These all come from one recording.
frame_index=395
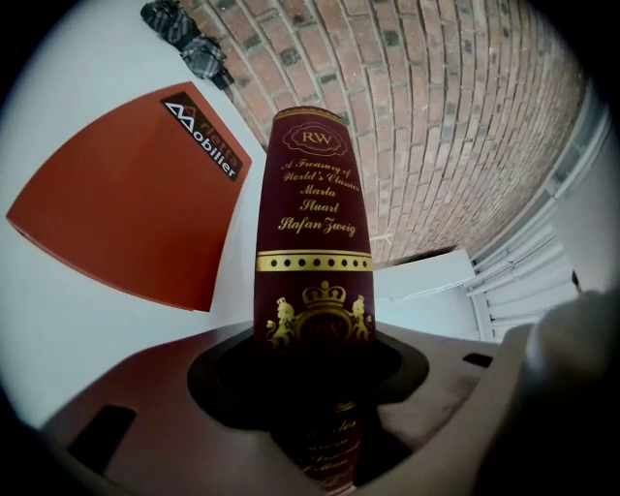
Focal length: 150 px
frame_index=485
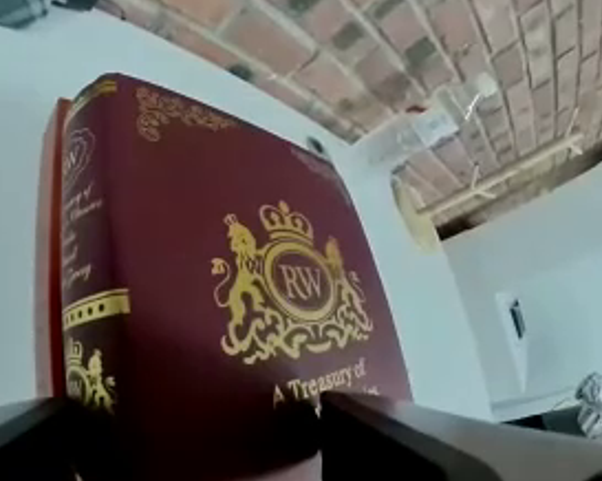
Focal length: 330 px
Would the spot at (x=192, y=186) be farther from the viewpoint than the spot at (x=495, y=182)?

no

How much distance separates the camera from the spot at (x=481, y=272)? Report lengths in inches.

47.0 in

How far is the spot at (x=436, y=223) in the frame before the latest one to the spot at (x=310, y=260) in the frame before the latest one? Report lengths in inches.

40.1 in

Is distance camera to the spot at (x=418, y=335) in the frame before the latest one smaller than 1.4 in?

no

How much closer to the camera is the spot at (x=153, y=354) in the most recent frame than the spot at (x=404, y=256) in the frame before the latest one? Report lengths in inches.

41.7 in

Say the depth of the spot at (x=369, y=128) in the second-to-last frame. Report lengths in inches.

12.7 in

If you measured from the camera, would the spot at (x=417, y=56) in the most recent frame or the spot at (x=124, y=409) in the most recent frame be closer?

the spot at (x=124, y=409) in the most recent frame

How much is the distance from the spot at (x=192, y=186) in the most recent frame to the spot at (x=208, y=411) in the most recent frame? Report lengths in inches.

3.0 in

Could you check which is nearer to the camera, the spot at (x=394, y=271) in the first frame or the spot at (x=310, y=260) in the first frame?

the spot at (x=310, y=260) in the first frame

